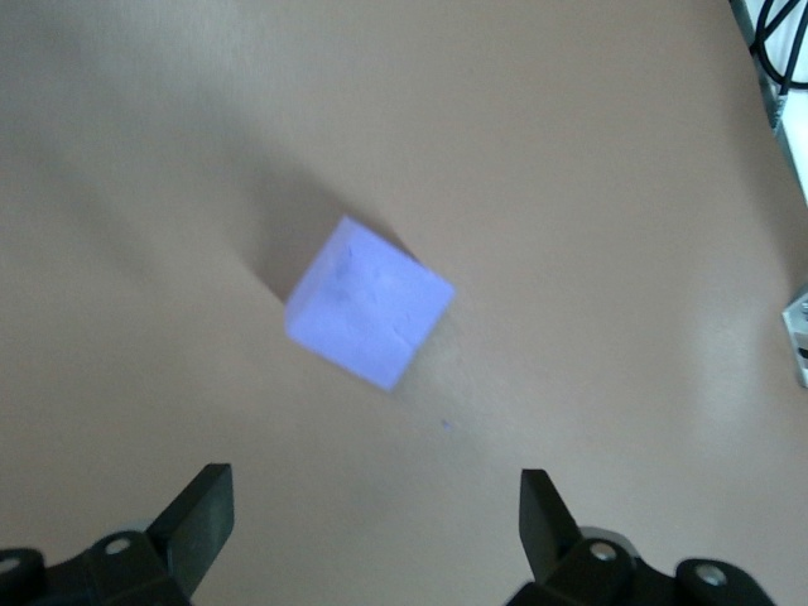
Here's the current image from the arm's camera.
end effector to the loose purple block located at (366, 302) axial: 72 mm.
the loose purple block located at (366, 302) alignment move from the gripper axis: 9 mm left / 59 mm up.
